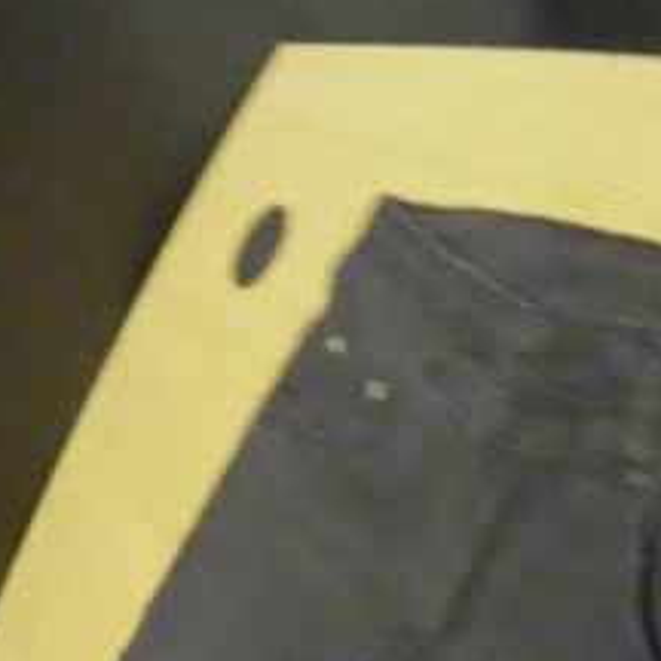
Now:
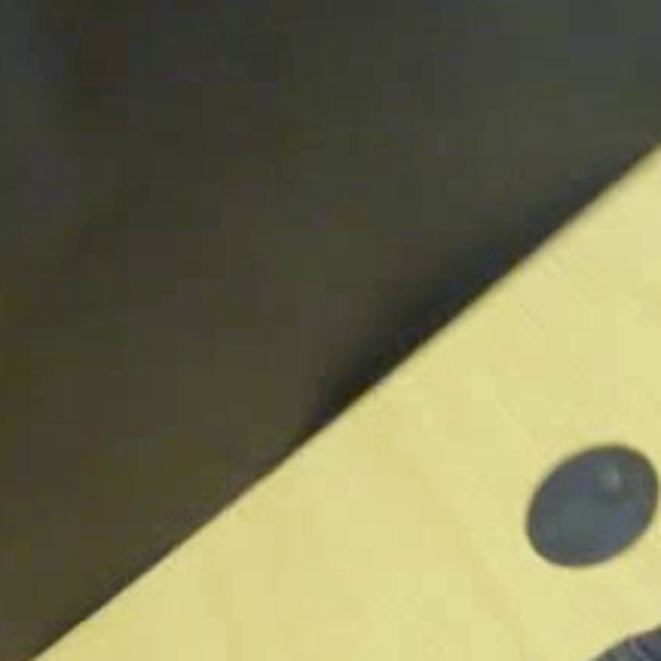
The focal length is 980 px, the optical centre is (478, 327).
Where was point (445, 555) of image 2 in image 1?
[220, 325]
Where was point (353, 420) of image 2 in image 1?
[158, 289]
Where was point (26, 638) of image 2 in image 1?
[8, 522]
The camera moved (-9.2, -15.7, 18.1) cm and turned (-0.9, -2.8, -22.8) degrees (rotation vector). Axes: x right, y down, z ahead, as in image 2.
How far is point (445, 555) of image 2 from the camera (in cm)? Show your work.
Same point in image 1: (220, 325)
Lens distortion: too large to triangulate
Estimated depth ≈ 35.8 cm
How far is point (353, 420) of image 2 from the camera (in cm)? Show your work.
Same point in image 1: (158, 289)
Lens distortion: too large to triangulate
Estimated depth ≈ 43.6 cm
